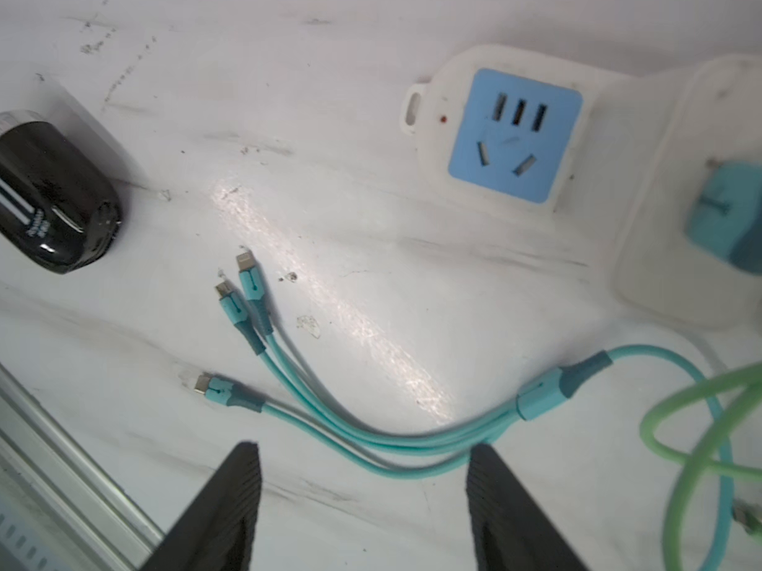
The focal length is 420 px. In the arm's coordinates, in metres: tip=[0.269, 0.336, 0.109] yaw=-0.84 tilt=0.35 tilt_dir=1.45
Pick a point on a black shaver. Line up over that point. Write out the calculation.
Black shaver: pixel (31, 185)
Where the gripper would land: (416, 315)
Error right in the picture ≈ -0.169 m
Error up in the picture ≈ 0.052 m
Picture right, in the arm's axes = (cos(yaw), sin(yaw)) = (cos(-0.84), sin(-0.84)) = (0.667, -0.745)
Picture up, in the arm's axes = (-sin(yaw), cos(yaw)) = (0.745, 0.667)
Move = error right · picture right + error up · picture up = -0.169 · (0.667, -0.745) + 0.052 · (0.745, 0.667) = (-0.074, 0.161) m
New position = tip + move = (0.269, 0.336) + (-0.074, 0.161) = (0.195, 0.497) m
Distance to move = √((-0.074)² + 0.161²) = 0.177 m
Lined up to begin with (within 0.02 m)? 0.177 ≥ 0.02, so no
